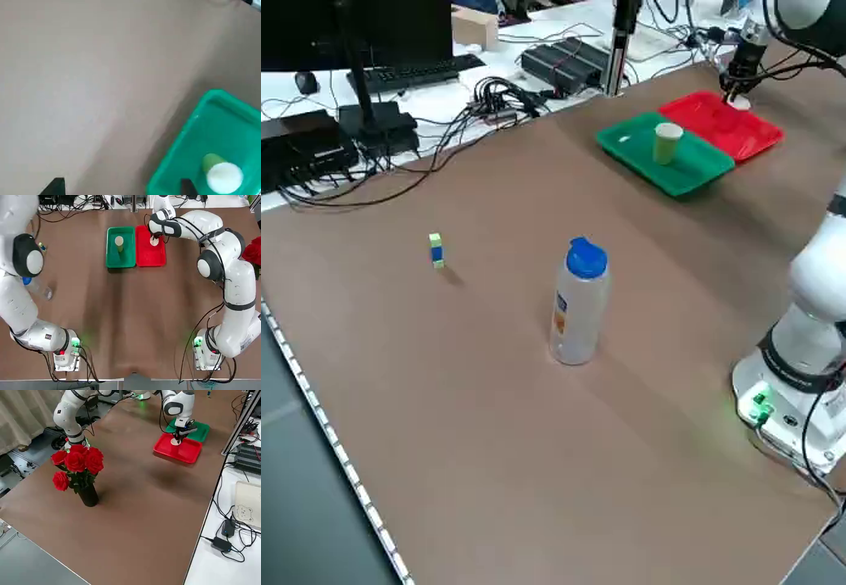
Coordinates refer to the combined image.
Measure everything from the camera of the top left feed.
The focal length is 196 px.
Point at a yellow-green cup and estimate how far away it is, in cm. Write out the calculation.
Pixel: (220, 174)
Endpoints: (211, 190), (227, 161)
Span in the image = √((227 − 211)² + (190 − 161)²) = 33 px
Real span ≈ 6.8 cm
Distance = focal length × real span ÷ span in the image = 196 × 6.8 ÷ 33 = 40.4 cm
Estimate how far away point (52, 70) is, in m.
0.469
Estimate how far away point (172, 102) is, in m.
0.469
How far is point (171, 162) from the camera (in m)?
0.481
